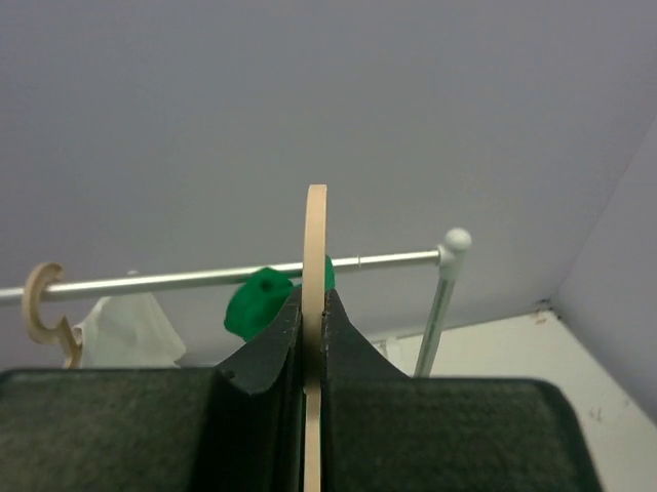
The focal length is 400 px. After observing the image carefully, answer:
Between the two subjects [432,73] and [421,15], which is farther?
[432,73]

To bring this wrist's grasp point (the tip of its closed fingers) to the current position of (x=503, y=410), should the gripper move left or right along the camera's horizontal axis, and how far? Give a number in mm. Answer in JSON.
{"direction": "right", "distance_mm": 22}

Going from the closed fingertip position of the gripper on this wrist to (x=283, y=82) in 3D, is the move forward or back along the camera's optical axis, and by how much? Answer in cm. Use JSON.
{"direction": "forward", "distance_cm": 36.7}

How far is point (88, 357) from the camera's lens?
1.506 feet

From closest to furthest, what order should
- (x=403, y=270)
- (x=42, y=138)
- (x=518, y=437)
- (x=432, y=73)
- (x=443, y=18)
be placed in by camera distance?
(x=518, y=437), (x=42, y=138), (x=443, y=18), (x=432, y=73), (x=403, y=270)

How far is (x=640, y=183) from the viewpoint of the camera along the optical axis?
77.7 centimetres

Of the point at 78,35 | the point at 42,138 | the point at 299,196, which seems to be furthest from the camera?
the point at 299,196

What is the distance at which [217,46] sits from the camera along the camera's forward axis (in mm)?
470

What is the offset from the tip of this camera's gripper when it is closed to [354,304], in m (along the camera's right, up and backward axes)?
(0.049, -0.092, -0.687)

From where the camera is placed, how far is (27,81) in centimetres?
44.0

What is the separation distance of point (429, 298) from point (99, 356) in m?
0.642

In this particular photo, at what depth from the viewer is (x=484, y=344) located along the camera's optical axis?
88.3 centimetres

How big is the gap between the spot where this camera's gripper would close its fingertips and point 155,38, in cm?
44.3

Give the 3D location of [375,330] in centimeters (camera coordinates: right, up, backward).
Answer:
(9.1, -18.4, -90.3)

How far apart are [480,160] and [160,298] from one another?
1.977 ft

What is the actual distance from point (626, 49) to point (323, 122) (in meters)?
0.499

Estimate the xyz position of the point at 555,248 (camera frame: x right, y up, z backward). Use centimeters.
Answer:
(49.8, 0.1, -89.6)

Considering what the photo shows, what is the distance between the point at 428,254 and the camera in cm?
45.7

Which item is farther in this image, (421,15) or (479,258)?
(479,258)

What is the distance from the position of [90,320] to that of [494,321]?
81.7 cm

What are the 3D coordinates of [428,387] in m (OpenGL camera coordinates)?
(0.009, -0.013, -0.038)

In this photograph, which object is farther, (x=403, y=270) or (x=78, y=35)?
(x=403, y=270)

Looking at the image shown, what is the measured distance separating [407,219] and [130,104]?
1.524 ft

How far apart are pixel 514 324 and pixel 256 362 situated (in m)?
0.968

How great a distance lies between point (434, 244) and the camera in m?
0.783

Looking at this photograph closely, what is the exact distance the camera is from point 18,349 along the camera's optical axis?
67.3 cm

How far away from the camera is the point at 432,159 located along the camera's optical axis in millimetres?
654
